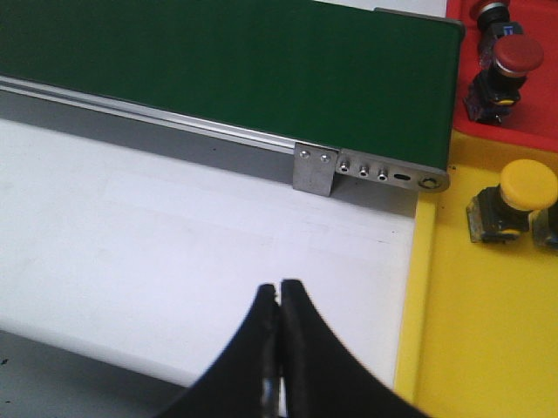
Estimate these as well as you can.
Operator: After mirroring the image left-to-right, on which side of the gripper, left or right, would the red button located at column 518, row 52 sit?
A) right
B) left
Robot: B)
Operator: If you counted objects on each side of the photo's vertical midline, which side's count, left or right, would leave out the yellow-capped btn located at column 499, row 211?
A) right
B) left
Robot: B)
